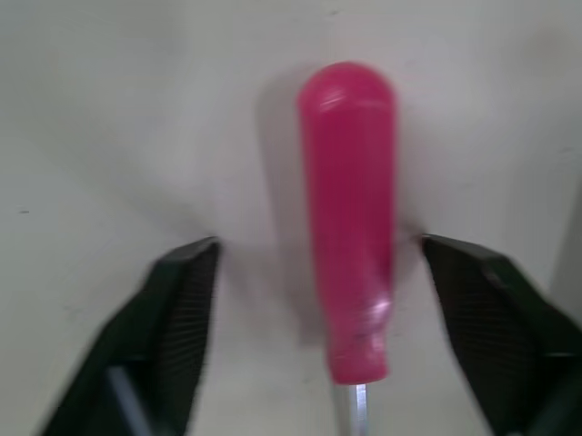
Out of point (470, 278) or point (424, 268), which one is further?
point (424, 268)

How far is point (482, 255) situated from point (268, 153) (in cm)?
5.2

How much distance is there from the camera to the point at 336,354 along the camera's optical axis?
0.099 metres

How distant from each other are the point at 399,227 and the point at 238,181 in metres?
0.044

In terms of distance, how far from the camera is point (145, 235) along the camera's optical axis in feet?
0.304

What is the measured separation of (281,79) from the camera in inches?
3.06

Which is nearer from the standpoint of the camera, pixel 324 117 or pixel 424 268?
pixel 324 117

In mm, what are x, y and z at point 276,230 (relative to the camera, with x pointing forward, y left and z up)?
(93, 4, -3)

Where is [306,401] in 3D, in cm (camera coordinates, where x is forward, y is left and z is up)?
(11.6, -0.5, -5.9)

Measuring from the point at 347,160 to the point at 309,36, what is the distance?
0.027m

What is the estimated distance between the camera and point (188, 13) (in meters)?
0.073

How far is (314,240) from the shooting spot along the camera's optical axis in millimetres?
88

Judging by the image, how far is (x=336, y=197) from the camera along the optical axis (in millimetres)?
79

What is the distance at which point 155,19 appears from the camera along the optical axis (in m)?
0.073

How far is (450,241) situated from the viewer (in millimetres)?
88

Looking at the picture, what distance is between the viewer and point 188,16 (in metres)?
0.073

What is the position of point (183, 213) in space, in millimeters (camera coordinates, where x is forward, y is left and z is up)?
(90, 27, 2)

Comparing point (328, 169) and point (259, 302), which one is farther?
point (259, 302)

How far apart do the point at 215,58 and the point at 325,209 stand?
4.0 cm

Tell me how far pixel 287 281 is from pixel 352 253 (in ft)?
0.076

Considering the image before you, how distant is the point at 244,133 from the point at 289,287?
0.044 m
